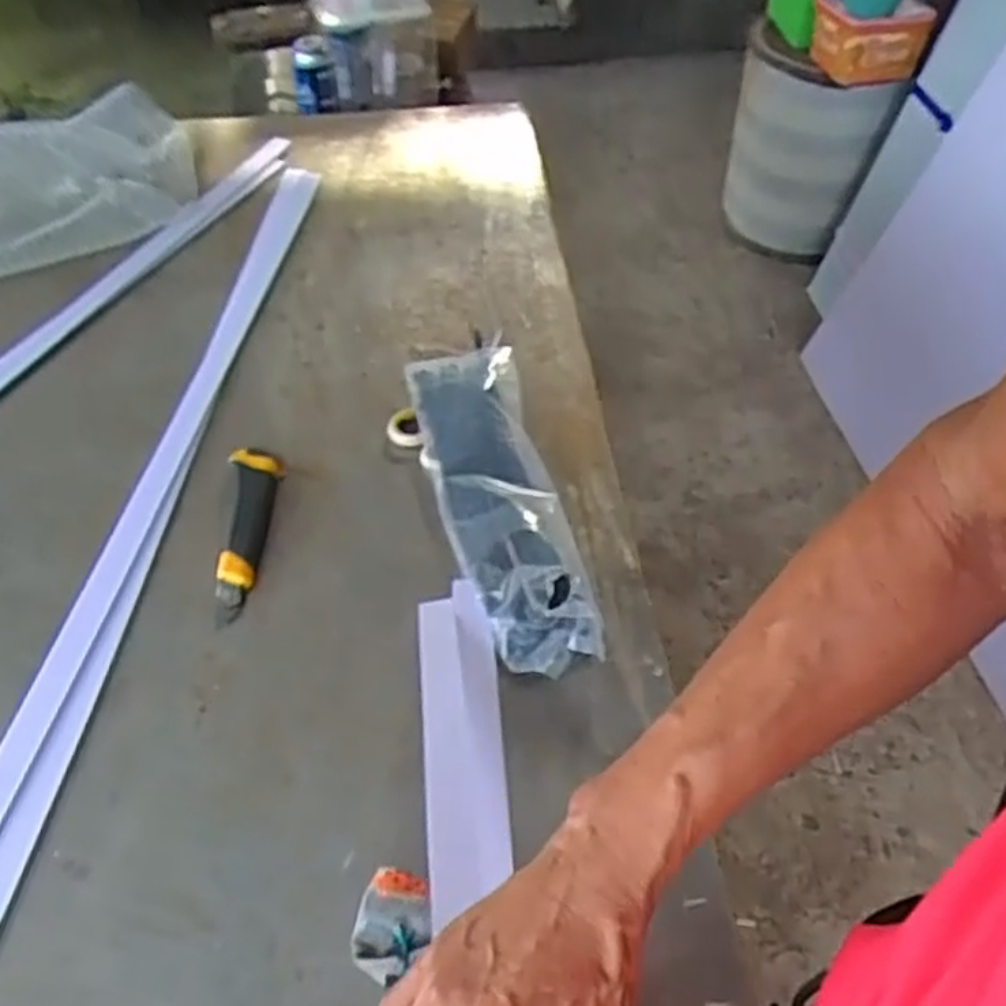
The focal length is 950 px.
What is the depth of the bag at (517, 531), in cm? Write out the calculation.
Edges: (450, 356), (557, 678)
Actual size across the line of sight ≈ 27.4 cm
Size in the image = sqrt((557 - 450)^2 + (678 - 356)^2) = 339 px
Distance from the camera = focal length * actual size / size in the image = 950 * 27.4 / 339 = 76.8 cm
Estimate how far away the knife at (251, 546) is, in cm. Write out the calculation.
Edges: (254, 449), (232, 621)
Actual size across the line of sight ≈ 13.8 cm
Size in the image = sqrt((254 - 232)^2 + (621 - 449)^2) = 173 px
Distance from the camera = focal length * actual size / size in the image = 950 * 13.8 / 173 = 75.8 cm
